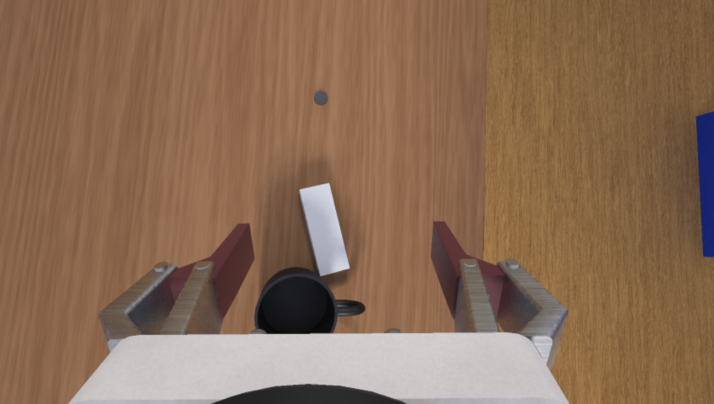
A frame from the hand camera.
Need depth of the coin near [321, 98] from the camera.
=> 18.2 inches
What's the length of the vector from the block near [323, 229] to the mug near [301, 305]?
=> 3.8 inches
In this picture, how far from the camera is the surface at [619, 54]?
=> 62.3 inches
